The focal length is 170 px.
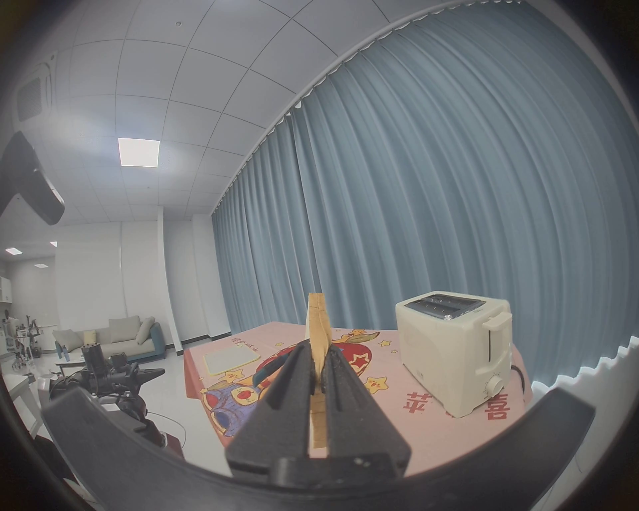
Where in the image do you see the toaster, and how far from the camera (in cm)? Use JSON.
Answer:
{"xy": [459, 348], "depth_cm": 17.3}

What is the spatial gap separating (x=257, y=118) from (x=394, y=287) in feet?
7.492

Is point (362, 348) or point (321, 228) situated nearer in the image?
point (362, 348)

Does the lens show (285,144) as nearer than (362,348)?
No

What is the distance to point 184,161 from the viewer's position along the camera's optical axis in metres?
1.879

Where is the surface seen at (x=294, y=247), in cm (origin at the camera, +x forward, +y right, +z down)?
(164.4, -24.1, -7.5)

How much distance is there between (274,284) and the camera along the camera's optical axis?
1.991 meters

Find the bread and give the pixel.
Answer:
[319,332]

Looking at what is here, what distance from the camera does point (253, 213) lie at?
7.365 feet

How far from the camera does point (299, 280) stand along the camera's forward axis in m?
1.665

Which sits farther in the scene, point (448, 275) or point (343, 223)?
point (343, 223)

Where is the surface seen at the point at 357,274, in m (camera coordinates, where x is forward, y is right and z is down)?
(1.286, 0.287, 0.147)

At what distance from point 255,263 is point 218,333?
2293mm

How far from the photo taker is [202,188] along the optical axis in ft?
8.781

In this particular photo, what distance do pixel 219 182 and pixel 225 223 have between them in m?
0.781

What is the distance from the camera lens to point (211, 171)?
2338mm

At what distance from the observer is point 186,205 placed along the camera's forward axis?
2.998 metres

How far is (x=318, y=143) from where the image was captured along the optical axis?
139.2 cm

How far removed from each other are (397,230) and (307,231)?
0.777 meters
